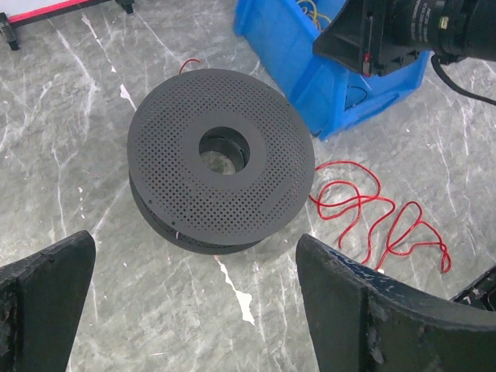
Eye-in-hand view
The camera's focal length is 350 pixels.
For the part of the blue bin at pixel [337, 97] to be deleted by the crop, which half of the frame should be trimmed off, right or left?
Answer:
right
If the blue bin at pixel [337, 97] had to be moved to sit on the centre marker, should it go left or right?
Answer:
left
